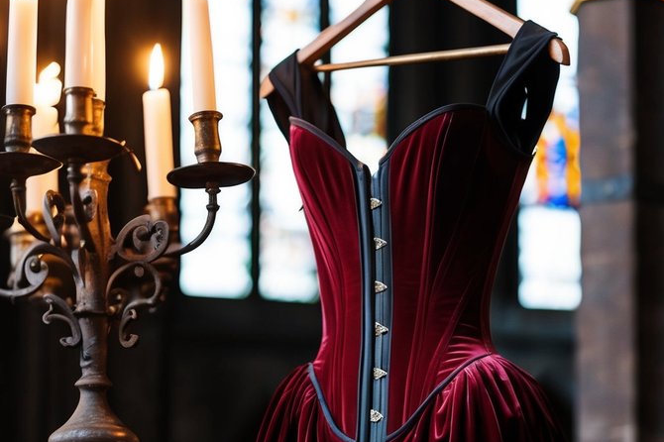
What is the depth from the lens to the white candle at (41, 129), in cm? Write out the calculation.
Edges: (48, 65), (41, 216)
Real size across the line of sight ≈ 38.3 cm
Size in pixels = √((48 - 41)² + (216 - 65)²) = 151 px
Focal length ≈ 1900 px
Distance from the camera = focal length · real size / size in pixels = 1900 · 38.3 / 151 = 481.9 cm
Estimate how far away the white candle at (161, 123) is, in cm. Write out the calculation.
Edges: (153, 46), (162, 199)
Real size across the line of sight ≈ 35.6 cm
Size in pixels = √((162 - 153)² + (199 - 46)²) = 153 px
Distance from the camera = focal length · real size / size in pixels = 1900 · 35.6 / 153 = 442.1 cm
